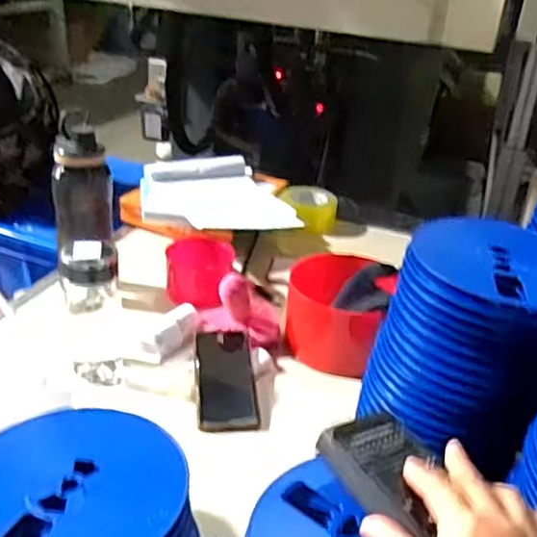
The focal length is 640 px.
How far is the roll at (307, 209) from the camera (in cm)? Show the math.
Opposite edges: (278, 197), (336, 197)
Real size across the line of sight ≈ 11.8 cm
Size in pixels = 336 - 278 = 58 px
Distance = focal length * real size / size in pixels = 640 * 11.8 / 58 = 130.2 cm
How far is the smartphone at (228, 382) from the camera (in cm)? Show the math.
Opposite edges: (224, 331), (230, 431)
Real size across the line of sight ≈ 12.8 cm
Size in pixels = sqrt((230 - 224)^2 + (431 - 331)^2) = 100 px
Distance = focal length * real size / size in pixels = 640 * 12.8 / 100 = 81.9 cm
